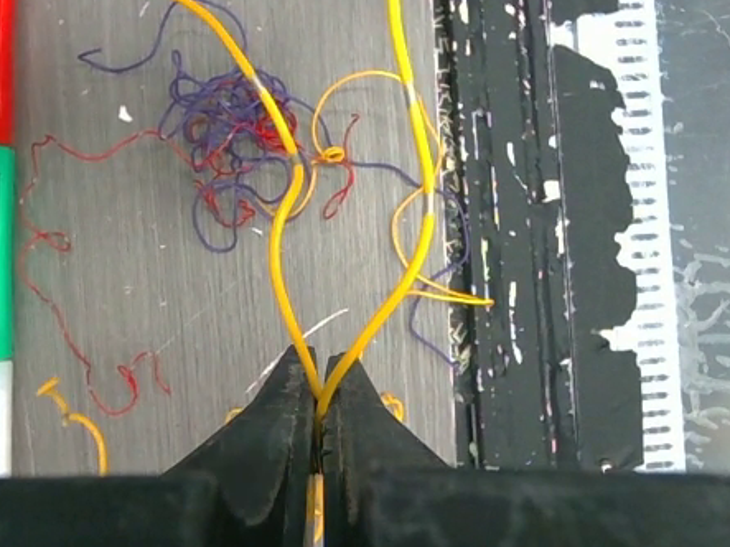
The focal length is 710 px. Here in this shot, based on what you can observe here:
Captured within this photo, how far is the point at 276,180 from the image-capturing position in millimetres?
433

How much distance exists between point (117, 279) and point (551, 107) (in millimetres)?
286

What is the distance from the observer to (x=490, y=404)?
446 millimetres

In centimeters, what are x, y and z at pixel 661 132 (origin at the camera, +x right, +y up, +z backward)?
(18.3, 8.7, -45.1)

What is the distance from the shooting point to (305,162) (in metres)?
0.434

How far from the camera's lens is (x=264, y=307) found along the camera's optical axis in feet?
1.422

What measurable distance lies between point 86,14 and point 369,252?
0.225 m

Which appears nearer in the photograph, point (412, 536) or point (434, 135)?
point (412, 536)

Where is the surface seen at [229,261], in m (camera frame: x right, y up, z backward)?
(-0.083, 0.008, -0.431)

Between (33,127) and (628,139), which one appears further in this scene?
(628,139)

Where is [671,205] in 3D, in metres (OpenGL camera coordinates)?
(0.189, 0.042, -0.451)

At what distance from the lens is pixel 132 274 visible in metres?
0.426

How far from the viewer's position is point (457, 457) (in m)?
0.446

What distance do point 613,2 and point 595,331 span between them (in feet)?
0.667

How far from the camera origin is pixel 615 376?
448 mm

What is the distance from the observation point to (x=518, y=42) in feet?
1.461

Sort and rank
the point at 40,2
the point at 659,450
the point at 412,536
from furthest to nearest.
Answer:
the point at 659,450, the point at 40,2, the point at 412,536

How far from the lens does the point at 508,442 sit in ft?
1.466

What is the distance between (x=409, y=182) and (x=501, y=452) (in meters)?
0.177

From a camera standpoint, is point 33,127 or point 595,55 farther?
point 595,55

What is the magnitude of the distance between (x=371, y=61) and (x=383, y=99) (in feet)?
0.080

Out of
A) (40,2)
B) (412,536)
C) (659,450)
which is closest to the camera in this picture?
(412,536)

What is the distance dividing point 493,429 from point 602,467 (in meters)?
0.071
